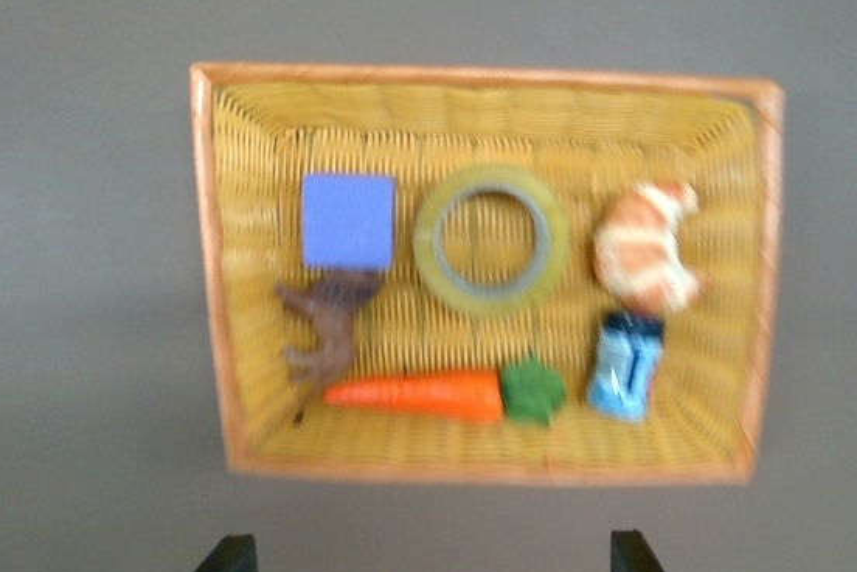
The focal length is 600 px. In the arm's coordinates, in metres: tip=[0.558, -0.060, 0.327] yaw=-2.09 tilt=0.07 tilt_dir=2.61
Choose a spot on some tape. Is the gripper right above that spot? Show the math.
Tape: at (469, 297)
Spot straight below the gripper: (458, 322)
Error right in the image: about 0.010 m
Error up in the image: about 0.022 m
Image right, in the arm's axes = (cos(yaw), sin(yaw)) = (cos(-2.09), sin(-2.09)) = (-0.496, -0.868)
Image up, in the arm's axes = (-sin(yaw), cos(yaw)) = (0.868, -0.496)
Move = error right * image right + error up * image up = 0.010 * (-0.496, -0.868) + 0.022 * (0.868, -0.496) = (0.014, -0.020) m
New position = tip + move = (0.558, -0.060) + (0.014, -0.020) = (0.572, -0.080) m
Length of the move = sqrt(0.014^2 + (-0.020)^2) = 0.024 m
Lined up (within 0.02 m)? 0.024 >= 0.02, so no
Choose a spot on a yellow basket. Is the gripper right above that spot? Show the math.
Yellow basket: at (593, 132)
Spot straight below the gripper: (458, 322)
Error right in the image: about 0.104 m
Error up in the image: about 0.145 m
Image right, in the arm's axes = (cos(yaw), sin(yaw)) = (cos(-2.09), sin(-2.09)) = (-0.496, -0.868)
Image up, in the arm's axes = (-sin(yaw), cos(yaw)) = (0.868, -0.496)
Move = error right * image right + error up * image up = 0.104 * (-0.496, -0.868) + 0.145 * (0.868, -0.496) = (0.074, -0.162) m
New position = tip + move = (0.558, -0.060) + (0.074, -0.162) = (0.632, -0.222) m
Length of the move = sqrt(0.074^2 + (-0.162)^2) = 0.178 m
Lined up (within 0.02 m)? 0.178 >= 0.02, so no
